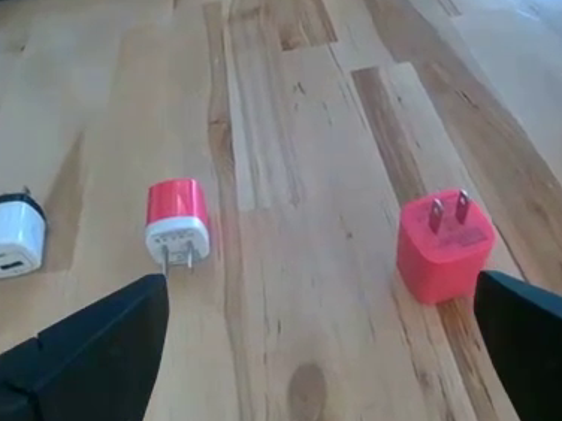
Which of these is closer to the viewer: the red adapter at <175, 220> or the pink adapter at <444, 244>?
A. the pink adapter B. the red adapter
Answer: A
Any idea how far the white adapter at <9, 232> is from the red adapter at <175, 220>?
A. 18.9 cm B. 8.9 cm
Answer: B
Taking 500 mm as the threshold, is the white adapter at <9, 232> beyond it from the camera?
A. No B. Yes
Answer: A
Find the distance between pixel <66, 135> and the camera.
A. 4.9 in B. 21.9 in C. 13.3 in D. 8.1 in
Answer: C
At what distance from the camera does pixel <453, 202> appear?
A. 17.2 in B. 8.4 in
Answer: B
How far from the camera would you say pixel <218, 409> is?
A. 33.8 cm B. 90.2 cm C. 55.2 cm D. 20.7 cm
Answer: D
